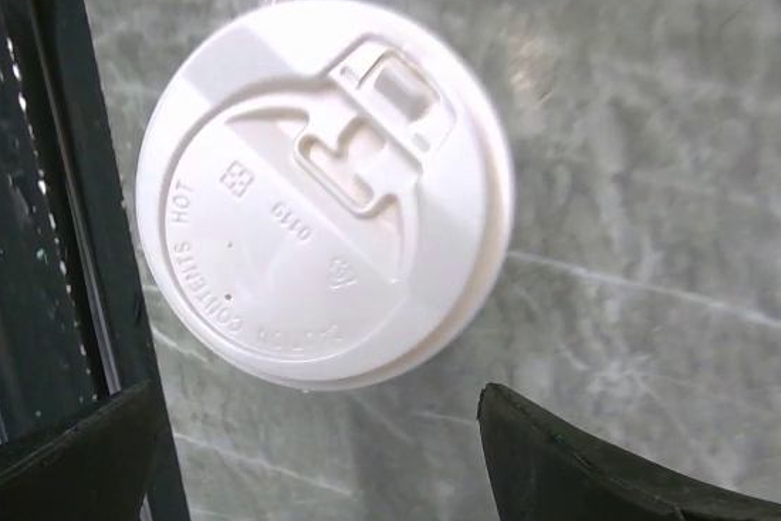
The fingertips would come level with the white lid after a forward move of 2 cm.
